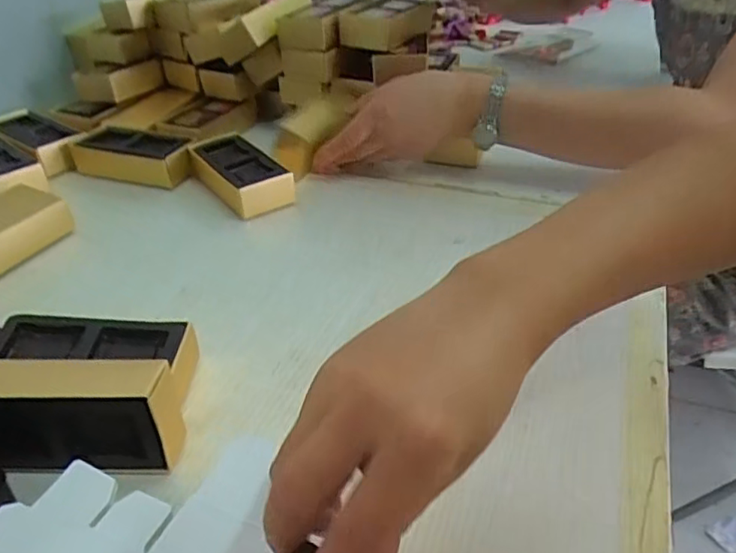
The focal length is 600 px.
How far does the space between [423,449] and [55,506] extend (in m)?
0.197

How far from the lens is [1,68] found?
71.3 centimetres

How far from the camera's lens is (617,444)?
0.337 m

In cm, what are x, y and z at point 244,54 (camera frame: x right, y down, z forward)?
(-13.4, -24.0, 65.7)

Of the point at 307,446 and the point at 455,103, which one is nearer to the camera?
the point at 307,446

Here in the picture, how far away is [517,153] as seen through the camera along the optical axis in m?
0.573

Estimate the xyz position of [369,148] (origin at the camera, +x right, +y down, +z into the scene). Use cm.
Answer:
(0.2, -12.1, 56.8)

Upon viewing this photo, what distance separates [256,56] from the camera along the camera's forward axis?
65.5 cm

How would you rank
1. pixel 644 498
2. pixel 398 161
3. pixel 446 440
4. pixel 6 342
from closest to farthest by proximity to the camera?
pixel 446 440 → pixel 644 498 → pixel 6 342 → pixel 398 161

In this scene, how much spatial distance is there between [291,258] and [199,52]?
13.39 inches

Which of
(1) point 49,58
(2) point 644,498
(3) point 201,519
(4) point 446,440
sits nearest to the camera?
(4) point 446,440

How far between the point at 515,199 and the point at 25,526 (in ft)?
1.475

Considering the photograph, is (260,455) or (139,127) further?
(139,127)

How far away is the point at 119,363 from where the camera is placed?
1.056ft

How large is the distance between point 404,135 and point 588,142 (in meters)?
0.169

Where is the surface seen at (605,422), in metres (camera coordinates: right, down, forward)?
(0.141, 0.086, 0.351)

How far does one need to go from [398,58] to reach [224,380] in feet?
1.226

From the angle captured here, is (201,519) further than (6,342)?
No

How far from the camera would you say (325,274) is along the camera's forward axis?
0.464 meters

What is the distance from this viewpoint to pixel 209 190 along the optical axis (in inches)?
22.92

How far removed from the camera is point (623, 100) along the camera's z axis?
49.7 cm

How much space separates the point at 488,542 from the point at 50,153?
1.796 ft

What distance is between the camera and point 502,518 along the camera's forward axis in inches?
11.68
